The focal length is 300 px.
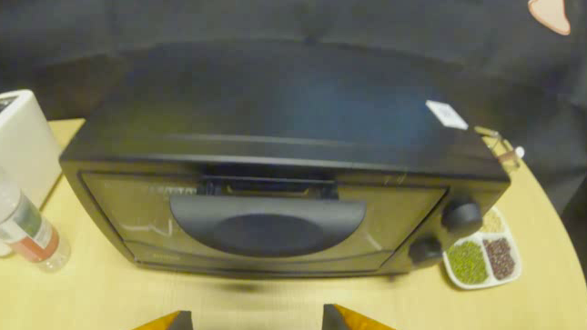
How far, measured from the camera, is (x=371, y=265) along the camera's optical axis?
0.268m

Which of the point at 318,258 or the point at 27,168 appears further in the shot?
the point at 27,168

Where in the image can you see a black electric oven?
(268, 199)

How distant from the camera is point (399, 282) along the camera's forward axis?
1.004 ft

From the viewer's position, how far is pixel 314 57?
0.289 meters

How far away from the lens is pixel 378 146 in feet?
0.582

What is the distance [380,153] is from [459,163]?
6.2cm

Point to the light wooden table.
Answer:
(32, 308)

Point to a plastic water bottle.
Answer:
(0, 204)

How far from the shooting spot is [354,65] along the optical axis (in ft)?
0.930

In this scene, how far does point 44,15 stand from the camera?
0.310 m

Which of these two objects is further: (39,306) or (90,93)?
(90,93)

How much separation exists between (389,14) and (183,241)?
49.4 centimetres

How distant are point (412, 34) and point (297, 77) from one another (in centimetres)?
35.1

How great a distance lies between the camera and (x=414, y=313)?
0.899ft

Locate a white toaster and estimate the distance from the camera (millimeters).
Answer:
(9, 145), 241 millimeters

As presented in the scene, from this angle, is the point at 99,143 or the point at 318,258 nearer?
the point at 99,143

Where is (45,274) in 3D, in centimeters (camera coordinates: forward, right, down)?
(23.9, -30.6, 15.2)

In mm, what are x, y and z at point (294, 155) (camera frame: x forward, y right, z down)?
(162, 1, -6)

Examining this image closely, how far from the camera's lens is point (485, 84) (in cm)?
52.0

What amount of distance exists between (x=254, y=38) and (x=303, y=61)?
0.214 m
